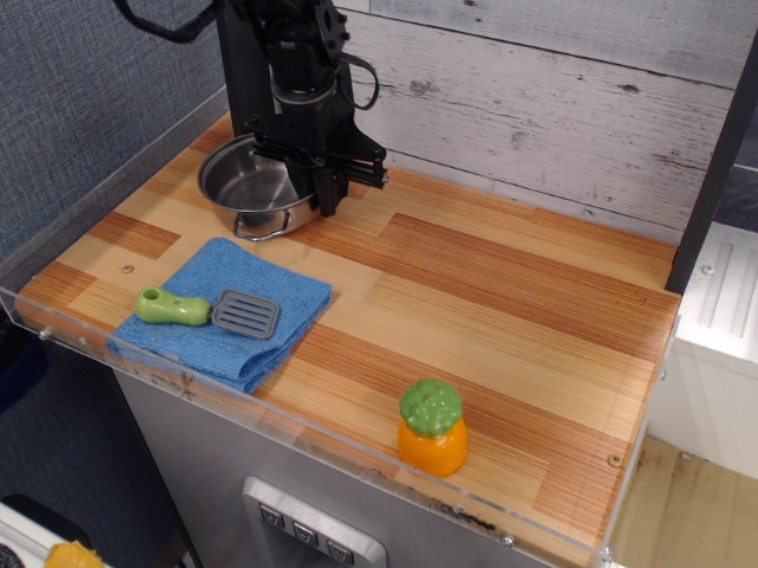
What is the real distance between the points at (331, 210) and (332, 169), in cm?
4.0
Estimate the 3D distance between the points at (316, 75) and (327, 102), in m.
0.03
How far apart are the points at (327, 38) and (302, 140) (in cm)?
7.9
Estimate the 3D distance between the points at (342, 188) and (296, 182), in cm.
3.8
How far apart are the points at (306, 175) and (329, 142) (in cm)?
3.8
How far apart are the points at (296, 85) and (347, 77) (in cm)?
4.7
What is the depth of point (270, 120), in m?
0.49
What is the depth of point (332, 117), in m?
0.46
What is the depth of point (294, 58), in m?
0.42
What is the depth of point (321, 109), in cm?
44.6
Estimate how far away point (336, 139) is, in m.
0.47
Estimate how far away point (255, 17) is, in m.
0.41
